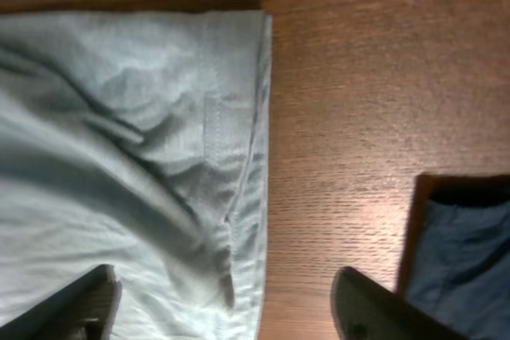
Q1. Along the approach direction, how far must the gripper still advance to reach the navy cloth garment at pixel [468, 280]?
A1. approx. 4.7 centimeters

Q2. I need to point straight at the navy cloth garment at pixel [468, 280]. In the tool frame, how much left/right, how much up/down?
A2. right 12.5 centimeters / down 4.5 centimeters

